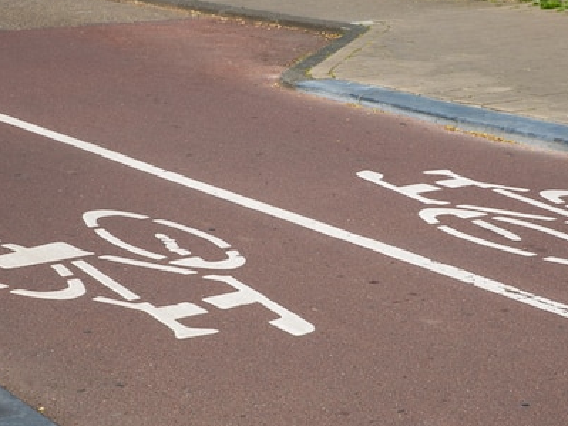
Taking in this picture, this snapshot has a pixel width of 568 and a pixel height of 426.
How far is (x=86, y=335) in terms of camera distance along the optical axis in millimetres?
6717

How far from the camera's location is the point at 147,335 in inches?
264

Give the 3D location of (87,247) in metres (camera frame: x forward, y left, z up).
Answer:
(8.13, 1.09, -0.19)

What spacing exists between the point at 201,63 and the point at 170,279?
795 centimetres

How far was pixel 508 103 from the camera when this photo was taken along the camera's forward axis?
12.0 meters

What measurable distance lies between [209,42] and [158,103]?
4.16 metres

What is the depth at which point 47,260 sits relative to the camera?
7912 mm

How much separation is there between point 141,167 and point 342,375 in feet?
14.2

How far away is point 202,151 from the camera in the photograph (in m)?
10.7

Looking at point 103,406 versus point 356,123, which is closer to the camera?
point 103,406

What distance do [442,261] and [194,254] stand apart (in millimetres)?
1350

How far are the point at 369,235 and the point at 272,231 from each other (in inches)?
22.3

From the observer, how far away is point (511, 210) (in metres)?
8.81

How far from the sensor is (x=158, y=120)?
39.3 feet

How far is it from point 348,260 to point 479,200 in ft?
5.07

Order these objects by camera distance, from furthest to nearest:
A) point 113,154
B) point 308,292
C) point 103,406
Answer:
point 113,154
point 308,292
point 103,406

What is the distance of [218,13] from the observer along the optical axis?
1924 cm

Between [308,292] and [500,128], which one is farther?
[500,128]

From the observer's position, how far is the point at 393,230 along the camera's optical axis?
8.40 metres

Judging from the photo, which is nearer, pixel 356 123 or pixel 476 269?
pixel 476 269

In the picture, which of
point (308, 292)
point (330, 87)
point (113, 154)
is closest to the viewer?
point (308, 292)

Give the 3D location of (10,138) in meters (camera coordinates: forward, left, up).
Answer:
(11.26, 2.10, 0.57)

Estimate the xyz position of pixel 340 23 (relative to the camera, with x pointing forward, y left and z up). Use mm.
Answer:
(17533, -688, 2285)
